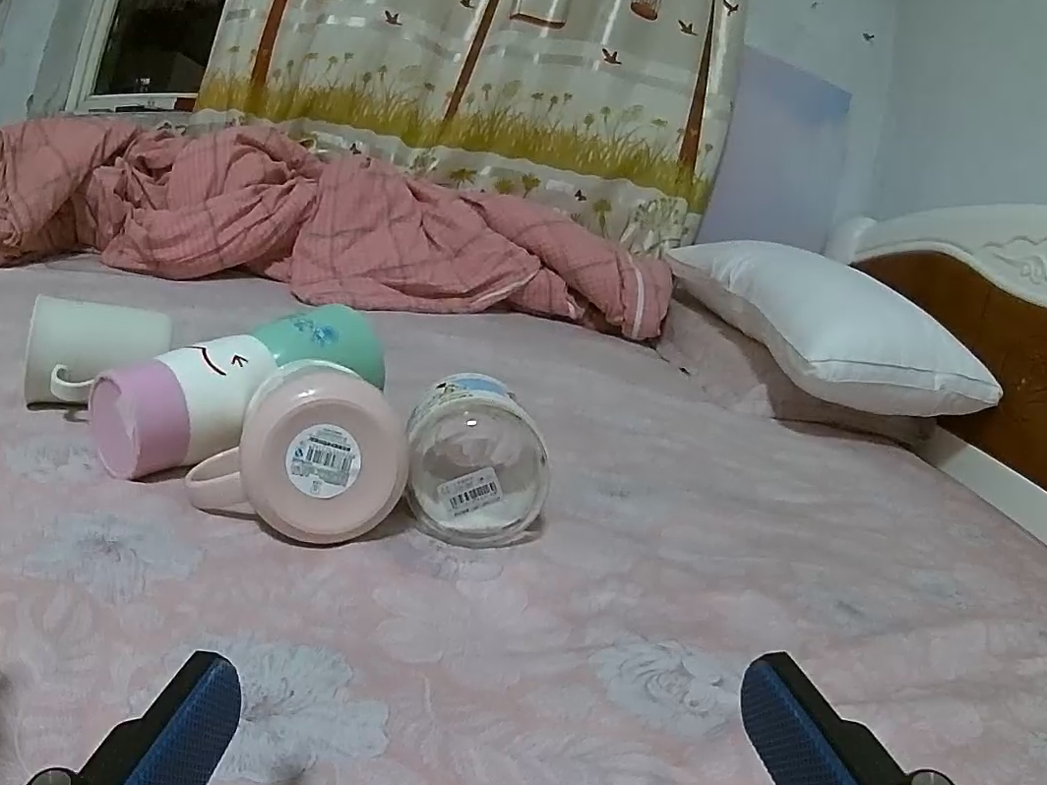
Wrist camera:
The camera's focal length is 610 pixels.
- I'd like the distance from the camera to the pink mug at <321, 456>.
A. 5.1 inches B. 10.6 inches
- B.
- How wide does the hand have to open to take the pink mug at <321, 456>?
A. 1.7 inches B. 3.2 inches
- B.
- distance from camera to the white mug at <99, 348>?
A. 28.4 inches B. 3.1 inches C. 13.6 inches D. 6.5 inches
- C.
